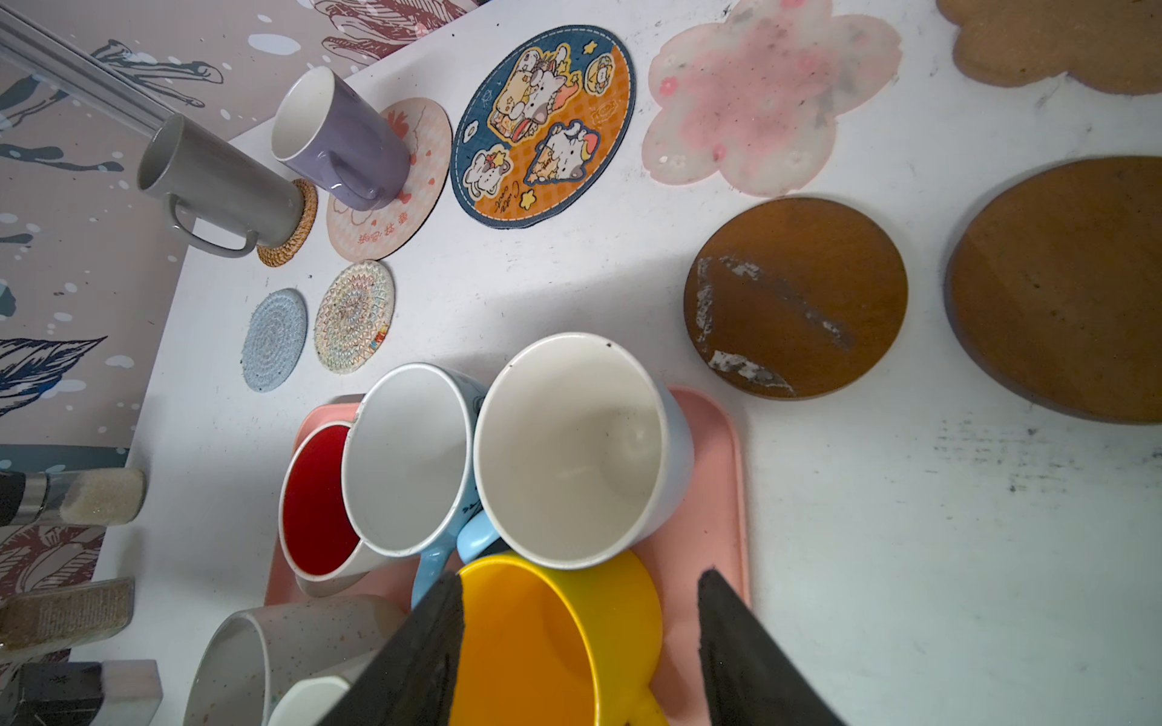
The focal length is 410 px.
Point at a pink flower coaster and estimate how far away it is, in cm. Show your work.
Pixel: (756, 79)
Edge pixels: (649, 86), (861, 103)
Span in pixels = √((861 - 649)² + (103 - 86)²) = 213 px
Physical span ≈ 14.1 cm
Distance from the camera = focal length × physical span / span in pixels = 410 × 14.1 / 213 = 27.1 cm
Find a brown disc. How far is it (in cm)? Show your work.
Pixel: (796, 283)
Edge pixels: (795, 198), (795, 397)
Span in pixels = 397 - 198 = 199 px
Physical span ≈ 10.8 cm
Distance from the camera = focal length × physical span / span in pixels = 410 × 10.8 / 199 = 22.3 cm
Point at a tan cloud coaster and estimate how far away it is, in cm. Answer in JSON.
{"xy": [1023, 41], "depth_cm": 20.9}
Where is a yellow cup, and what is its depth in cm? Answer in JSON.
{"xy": [571, 686], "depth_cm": 21.8}
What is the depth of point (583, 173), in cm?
31.6
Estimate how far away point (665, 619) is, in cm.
22.1
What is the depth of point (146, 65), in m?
0.564
